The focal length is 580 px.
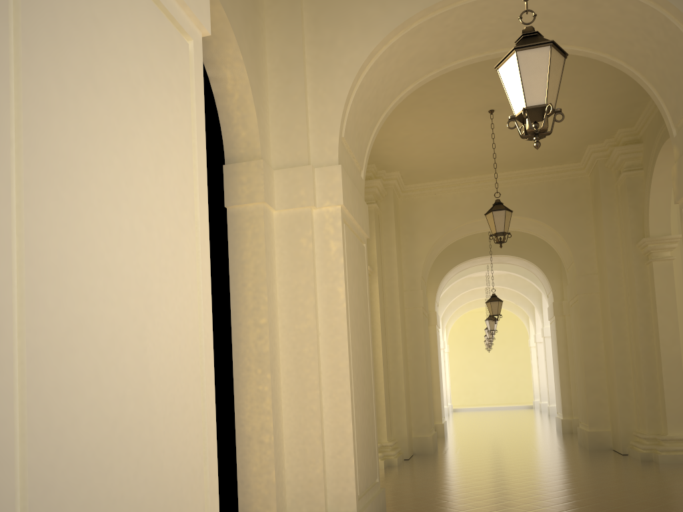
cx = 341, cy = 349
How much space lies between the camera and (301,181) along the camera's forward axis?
6.05 meters

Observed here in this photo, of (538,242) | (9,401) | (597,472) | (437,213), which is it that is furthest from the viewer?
(538,242)

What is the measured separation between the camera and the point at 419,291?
1433 centimetres

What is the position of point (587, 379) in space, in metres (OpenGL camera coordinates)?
(5.63, -0.68, -13.35)

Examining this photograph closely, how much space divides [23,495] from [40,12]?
153 cm

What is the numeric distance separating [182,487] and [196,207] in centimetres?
136

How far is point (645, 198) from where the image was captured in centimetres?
1132

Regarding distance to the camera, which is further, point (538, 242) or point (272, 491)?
point (538, 242)

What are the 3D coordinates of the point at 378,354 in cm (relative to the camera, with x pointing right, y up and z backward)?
(81, -11, -1272)

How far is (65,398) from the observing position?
1.88m

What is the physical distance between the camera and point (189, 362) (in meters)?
2.70

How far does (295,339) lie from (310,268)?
749mm

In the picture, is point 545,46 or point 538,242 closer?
point 545,46

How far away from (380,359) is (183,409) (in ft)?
33.5

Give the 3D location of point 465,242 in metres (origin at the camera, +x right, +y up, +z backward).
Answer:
(3.95, 3.41, -18.63)

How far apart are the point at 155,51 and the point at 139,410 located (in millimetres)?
1584

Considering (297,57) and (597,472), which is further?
(597,472)

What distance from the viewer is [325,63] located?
620 centimetres

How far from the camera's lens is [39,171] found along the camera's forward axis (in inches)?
72.2

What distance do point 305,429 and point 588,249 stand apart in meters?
10.2

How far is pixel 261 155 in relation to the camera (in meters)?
5.88

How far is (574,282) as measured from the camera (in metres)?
13.7

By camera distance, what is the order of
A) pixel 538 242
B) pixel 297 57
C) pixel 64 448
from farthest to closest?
pixel 538 242, pixel 297 57, pixel 64 448
